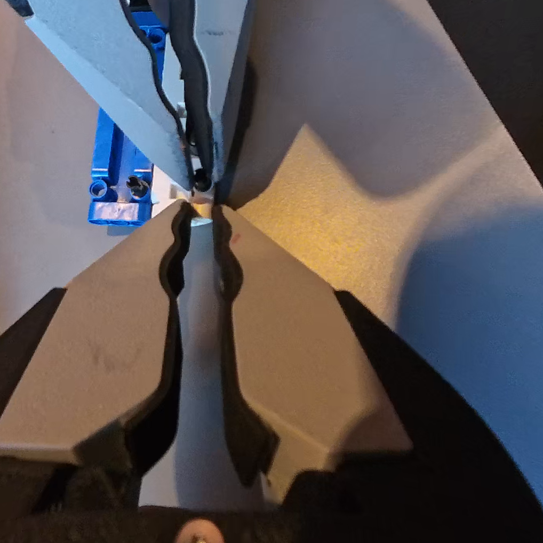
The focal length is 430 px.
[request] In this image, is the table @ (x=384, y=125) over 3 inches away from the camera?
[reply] yes
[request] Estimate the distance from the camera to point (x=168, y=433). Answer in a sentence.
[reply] Seen from the camera, point (x=168, y=433) lies at a depth of 3 inches.
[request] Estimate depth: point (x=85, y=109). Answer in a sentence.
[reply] Seen from the camera, point (x=85, y=109) lies at a depth of 7 inches.
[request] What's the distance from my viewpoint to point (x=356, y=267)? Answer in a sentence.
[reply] The distance between the camera and point (x=356, y=267) comes out to 6 inches.
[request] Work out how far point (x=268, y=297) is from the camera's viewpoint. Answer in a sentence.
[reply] Along the camera's viewing axis, point (x=268, y=297) is 4 inches out.
